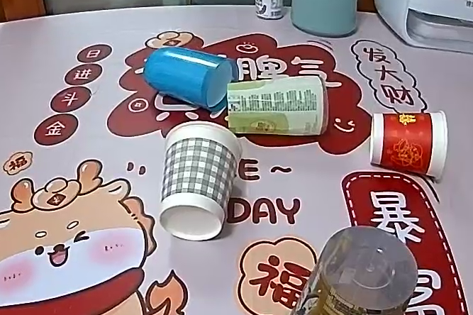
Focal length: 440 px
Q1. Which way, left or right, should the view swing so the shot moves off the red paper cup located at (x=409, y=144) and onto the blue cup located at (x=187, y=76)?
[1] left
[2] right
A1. [1] left

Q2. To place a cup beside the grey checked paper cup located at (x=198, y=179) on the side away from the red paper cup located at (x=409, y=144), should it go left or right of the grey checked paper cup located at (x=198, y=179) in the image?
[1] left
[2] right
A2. [1] left

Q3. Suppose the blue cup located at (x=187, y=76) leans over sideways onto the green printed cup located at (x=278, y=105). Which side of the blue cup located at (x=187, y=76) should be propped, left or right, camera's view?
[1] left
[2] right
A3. [2] right

